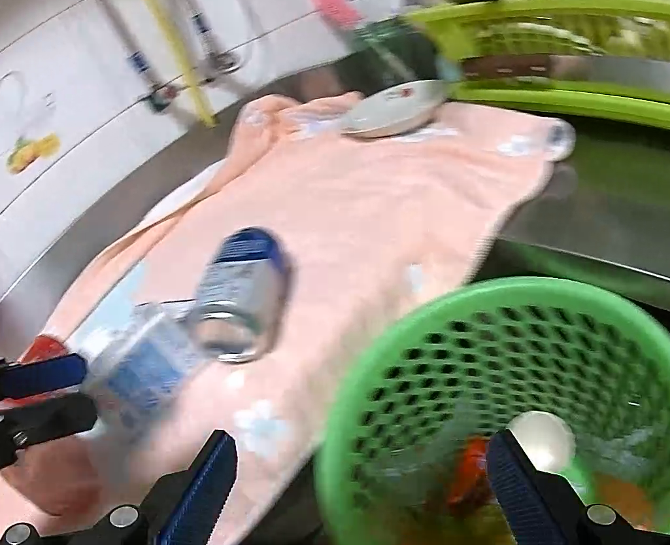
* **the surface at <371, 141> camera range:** 57.8 centimeters
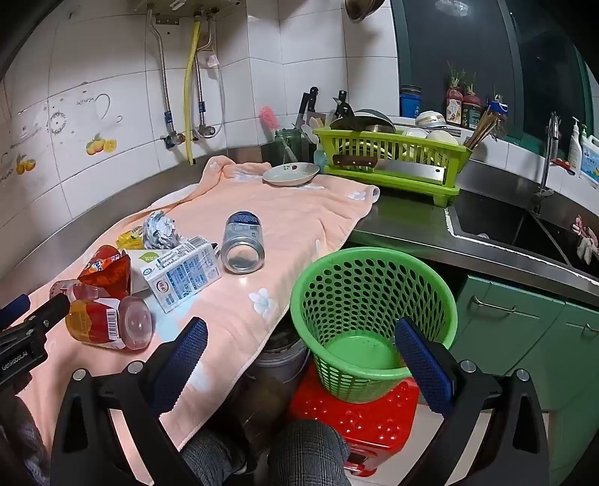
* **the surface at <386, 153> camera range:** 53.3 centimeters
